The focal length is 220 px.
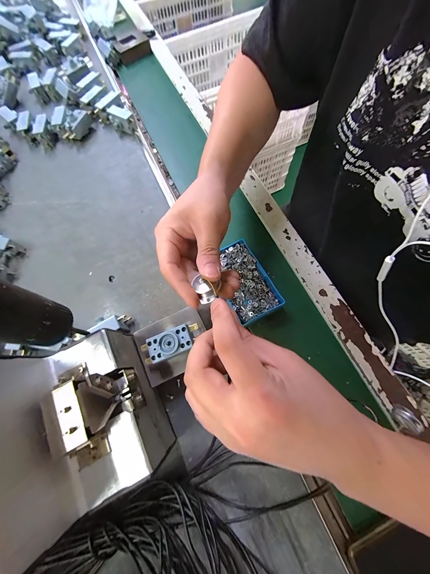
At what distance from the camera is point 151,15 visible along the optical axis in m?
0.918

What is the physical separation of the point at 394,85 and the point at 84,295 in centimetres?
39.0

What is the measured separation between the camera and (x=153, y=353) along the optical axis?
9.10 inches

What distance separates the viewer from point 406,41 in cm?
15.6

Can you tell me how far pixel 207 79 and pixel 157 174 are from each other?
809 millimetres

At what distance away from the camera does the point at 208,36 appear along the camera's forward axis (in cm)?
80.1

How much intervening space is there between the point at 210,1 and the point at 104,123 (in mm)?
1102

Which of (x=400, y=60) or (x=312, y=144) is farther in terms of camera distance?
(x=312, y=144)

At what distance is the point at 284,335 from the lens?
29.7 centimetres

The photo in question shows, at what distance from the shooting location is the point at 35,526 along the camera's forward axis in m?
0.134

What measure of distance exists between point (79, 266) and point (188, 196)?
0.687 feet

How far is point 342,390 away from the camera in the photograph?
272 millimetres

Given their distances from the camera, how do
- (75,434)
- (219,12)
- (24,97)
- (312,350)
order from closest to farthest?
(75,434), (312,350), (24,97), (219,12)

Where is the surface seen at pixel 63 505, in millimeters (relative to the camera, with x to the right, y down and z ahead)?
(-105, 152, 152)

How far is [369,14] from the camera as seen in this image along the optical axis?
16.9cm

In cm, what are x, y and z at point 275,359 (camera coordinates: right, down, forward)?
(4.4, 5.2, 15.7)

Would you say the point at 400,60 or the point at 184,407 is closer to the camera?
the point at 400,60

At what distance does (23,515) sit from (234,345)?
6.46 inches

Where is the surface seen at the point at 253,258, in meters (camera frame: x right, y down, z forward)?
(0.056, -0.041, 0.315)

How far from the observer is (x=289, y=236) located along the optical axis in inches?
13.69

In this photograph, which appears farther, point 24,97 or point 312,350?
point 24,97

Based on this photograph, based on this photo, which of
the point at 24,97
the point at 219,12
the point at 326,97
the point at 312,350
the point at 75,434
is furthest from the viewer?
the point at 219,12

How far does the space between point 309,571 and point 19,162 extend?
67.2 cm
